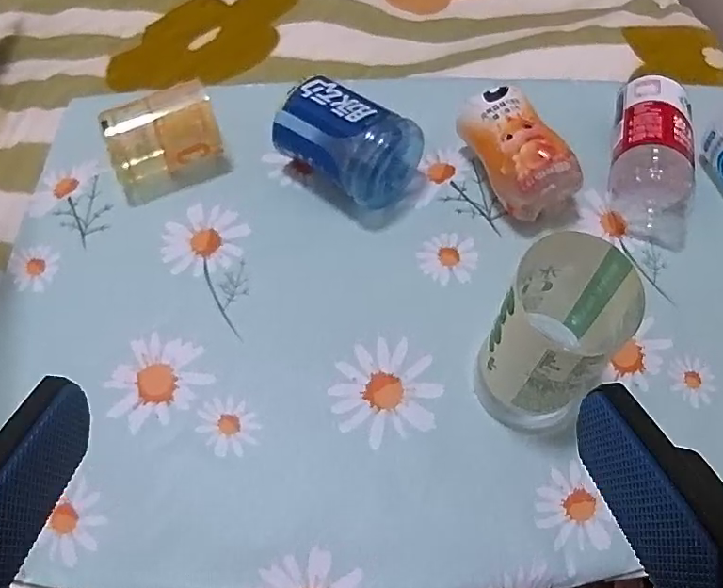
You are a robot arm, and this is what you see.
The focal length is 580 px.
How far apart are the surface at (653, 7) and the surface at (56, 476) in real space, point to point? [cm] 98.4 cm
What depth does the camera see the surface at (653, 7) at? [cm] 76.6 cm
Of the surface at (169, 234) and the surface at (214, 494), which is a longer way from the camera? the surface at (169, 234)
